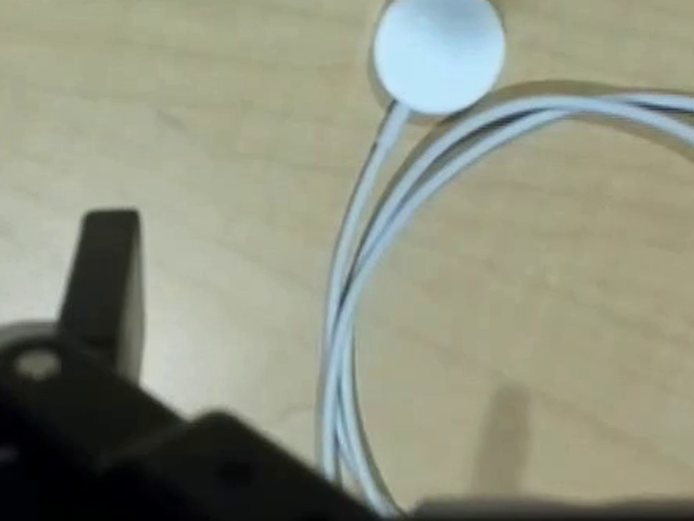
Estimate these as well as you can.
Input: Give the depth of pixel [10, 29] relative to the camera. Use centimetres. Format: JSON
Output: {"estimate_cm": 23.6}
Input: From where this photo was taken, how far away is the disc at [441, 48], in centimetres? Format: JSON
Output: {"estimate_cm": 24.1}
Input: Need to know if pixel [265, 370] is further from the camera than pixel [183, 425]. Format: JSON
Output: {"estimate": true}
